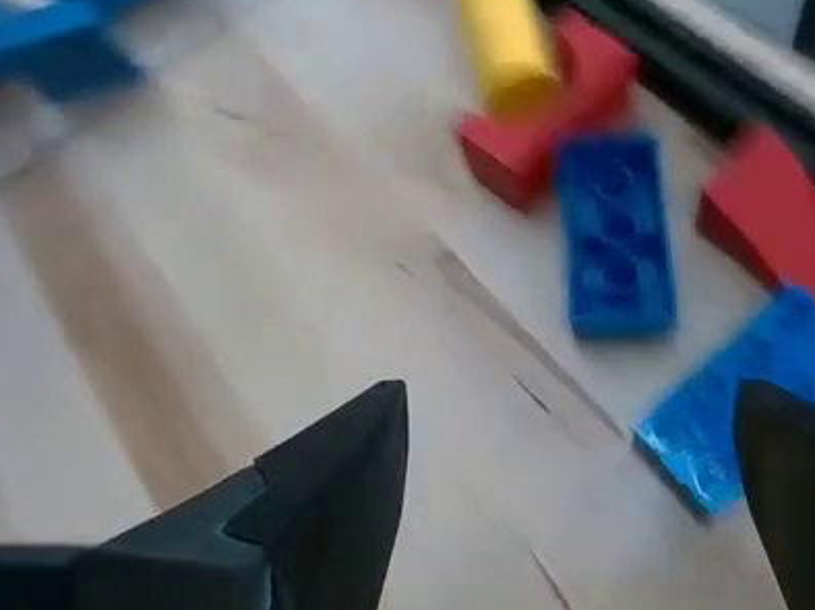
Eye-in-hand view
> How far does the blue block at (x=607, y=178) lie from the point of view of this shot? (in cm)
21.9 centimetres
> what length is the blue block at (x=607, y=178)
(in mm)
67 millimetres
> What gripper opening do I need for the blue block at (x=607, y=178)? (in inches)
1.2 inches
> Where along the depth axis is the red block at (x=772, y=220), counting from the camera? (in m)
0.206 metres
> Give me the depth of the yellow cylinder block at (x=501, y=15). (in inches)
9.6 inches
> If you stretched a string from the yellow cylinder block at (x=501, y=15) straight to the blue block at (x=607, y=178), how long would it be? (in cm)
7.7 centimetres
